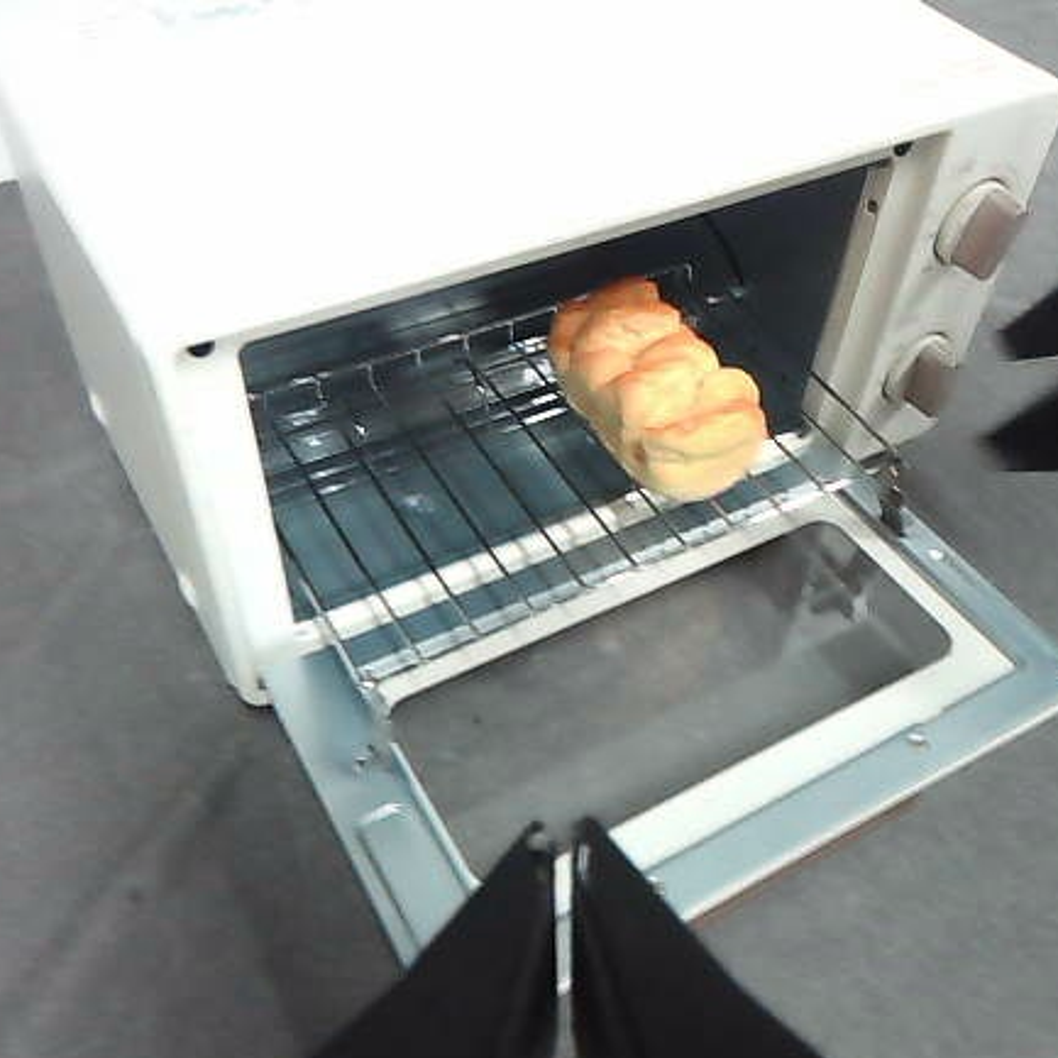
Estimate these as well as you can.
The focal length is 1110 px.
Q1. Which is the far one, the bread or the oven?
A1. Looks like the bread.

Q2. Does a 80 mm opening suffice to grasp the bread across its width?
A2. yes

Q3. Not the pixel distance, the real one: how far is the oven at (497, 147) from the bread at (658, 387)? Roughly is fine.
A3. Roughly 107 mm in a straight line.

